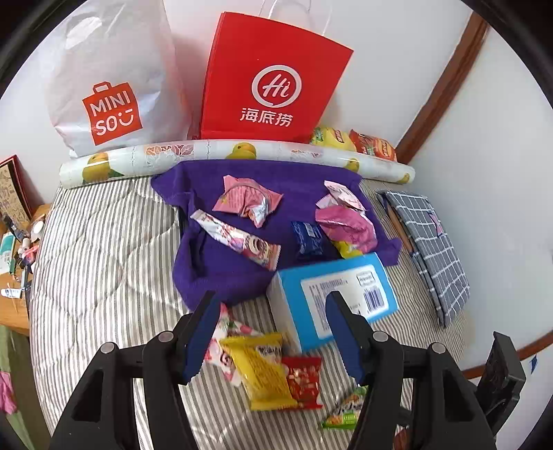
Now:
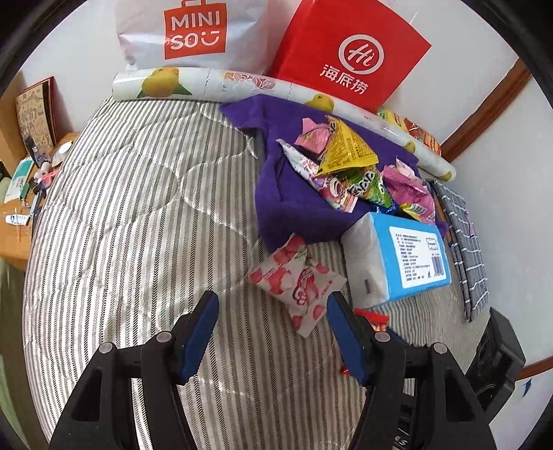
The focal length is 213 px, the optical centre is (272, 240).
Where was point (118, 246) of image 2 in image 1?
[89, 328]
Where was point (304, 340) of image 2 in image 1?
[238, 387]
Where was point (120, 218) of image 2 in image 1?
[87, 305]
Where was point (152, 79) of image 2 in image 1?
[89, 168]
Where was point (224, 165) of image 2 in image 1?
[156, 245]
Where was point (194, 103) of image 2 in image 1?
[129, 181]
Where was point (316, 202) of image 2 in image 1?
[238, 263]
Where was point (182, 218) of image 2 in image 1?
[128, 301]
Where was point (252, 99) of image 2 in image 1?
[174, 169]
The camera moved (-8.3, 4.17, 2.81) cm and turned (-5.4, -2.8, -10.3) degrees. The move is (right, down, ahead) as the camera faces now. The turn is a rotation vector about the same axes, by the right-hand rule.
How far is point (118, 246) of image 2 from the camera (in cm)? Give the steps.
Match in image 1: (89, 328)
Lens distortion: too large to triangulate
Depth ≈ 15.4 cm
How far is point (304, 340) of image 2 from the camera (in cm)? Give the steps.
Match in image 1: (238, 387)
Lens distortion: too large to triangulate
Depth ≈ 17.7 cm
